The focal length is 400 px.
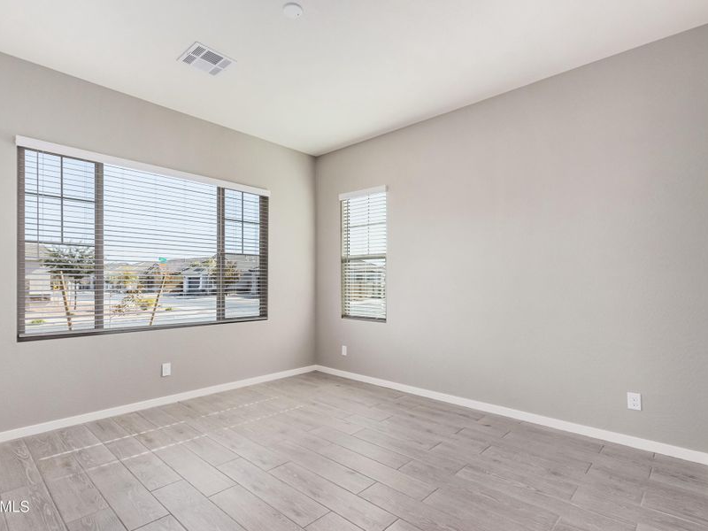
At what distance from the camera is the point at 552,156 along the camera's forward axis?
3235mm

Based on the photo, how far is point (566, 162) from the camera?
3.17m

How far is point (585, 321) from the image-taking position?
306 centimetres

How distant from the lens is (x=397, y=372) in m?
4.24

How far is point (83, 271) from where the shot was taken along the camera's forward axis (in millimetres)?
3190

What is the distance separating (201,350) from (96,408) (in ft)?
3.28

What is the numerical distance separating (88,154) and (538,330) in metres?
3.91

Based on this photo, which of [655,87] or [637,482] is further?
[655,87]

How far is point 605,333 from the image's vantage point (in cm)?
298

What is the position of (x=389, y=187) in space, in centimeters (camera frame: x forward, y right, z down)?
(436, 38, -85)

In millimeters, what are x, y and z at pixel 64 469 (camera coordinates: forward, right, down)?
(2365, -1768, 1242)

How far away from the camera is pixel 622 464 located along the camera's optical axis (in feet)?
8.49

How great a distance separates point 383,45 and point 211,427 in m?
3.10

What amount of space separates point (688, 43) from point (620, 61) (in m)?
0.37

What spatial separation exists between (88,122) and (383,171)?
280 centimetres

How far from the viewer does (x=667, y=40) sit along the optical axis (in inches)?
109

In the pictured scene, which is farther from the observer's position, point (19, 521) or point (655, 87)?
point (655, 87)

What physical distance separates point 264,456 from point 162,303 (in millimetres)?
1860

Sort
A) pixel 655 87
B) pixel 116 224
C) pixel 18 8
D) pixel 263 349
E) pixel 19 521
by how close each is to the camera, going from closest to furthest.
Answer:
pixel 19 521
pixel 18 8
pixel 655 87
pixel 116 224
pixel 263 349

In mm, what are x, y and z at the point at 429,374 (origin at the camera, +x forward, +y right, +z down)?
(3972, 739, 1076)

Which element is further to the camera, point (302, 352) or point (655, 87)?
point (302, 352)

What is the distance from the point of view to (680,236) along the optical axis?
2701 millimetres

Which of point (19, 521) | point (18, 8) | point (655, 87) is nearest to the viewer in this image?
point (19, 521)
